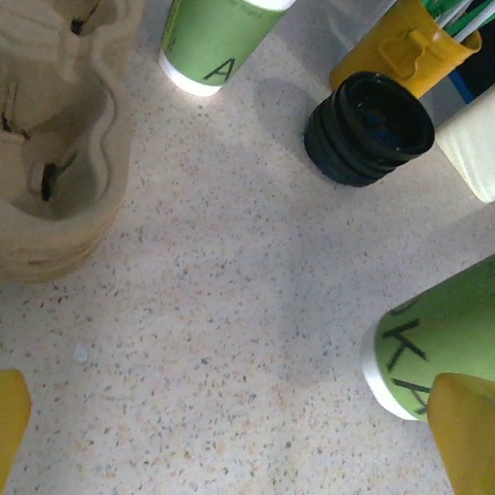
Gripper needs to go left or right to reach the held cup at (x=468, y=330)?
right
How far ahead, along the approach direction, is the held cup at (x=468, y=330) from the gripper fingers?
approx. 2.8in
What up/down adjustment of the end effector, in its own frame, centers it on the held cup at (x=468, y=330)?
1.5in down
